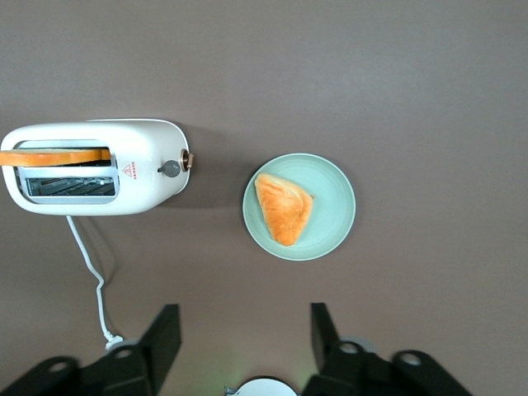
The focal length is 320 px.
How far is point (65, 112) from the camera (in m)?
0.575
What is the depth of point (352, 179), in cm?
56.8
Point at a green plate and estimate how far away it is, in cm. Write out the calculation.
Location: (334, 177)
Edges: (242, 207), (355, 207)
Apparent size = 355 − 242 = 113 px
True size ≈ 20.0 cm
Depth = focal length × true size ÷ apparent size = 320 × 20.0 ÷ 113 = 56.6 cm
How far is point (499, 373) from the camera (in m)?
0.643
